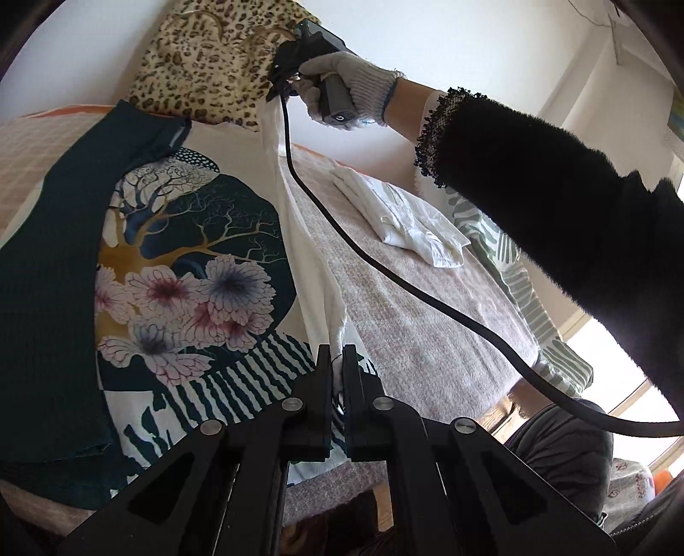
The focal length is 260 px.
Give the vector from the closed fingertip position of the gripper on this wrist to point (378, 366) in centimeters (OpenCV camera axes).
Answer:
(3.1, 2.7, 5.8)

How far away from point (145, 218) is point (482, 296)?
20.56 inches

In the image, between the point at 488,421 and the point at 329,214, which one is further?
the point at 488,421

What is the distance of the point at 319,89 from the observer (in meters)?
0.247

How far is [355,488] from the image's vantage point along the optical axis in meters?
0.111

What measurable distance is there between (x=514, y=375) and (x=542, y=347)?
2.372 ft

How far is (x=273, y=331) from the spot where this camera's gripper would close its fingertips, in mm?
51

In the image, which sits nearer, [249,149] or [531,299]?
[249,149]

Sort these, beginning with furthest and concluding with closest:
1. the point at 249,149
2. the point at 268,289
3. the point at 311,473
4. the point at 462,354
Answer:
the point at 249,149
the point at 462,354
the point at 268,289
the point at 311,473

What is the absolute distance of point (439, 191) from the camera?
2.570ft

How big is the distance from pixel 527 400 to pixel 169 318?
0.692 metres

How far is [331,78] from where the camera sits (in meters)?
0.234

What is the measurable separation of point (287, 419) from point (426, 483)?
0.144 feet

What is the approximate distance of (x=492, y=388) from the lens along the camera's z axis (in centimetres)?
24.7

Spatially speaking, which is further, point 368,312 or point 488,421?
point 488,421

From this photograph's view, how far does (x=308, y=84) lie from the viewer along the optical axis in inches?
10.08

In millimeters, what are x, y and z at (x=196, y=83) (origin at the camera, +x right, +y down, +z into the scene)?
(-291, -415, 368)

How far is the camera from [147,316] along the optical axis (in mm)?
120

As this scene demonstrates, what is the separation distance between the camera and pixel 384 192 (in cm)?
47.1

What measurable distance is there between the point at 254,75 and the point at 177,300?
0.539m

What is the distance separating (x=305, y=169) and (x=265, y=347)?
373mm

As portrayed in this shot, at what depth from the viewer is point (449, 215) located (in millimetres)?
774

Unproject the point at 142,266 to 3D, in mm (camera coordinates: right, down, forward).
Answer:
(-129, -11, 139)

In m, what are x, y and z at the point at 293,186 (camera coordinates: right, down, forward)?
(-0.062, -0.137, 0.350)

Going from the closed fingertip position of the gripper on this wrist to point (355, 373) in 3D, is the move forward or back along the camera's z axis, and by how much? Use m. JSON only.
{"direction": "back", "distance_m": 0.033}

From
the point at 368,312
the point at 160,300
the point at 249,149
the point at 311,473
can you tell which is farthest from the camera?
the point at 249,149

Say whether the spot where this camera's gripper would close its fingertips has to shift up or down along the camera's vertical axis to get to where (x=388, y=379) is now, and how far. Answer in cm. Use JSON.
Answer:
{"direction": "down", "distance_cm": 3.5}
